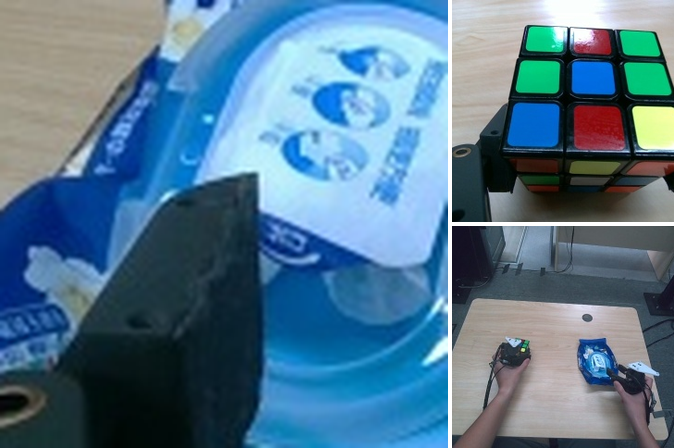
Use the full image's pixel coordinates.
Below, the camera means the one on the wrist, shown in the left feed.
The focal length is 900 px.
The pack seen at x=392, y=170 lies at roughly 151 mm from the camera.
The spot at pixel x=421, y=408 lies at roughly 142 mm from the camera.
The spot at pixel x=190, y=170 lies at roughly 173 mm from the camera.
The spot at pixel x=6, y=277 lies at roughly 160 mm from the camera.
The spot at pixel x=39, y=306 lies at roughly 159 mm from the camera.
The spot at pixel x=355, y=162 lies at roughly 152 mm from the camera.
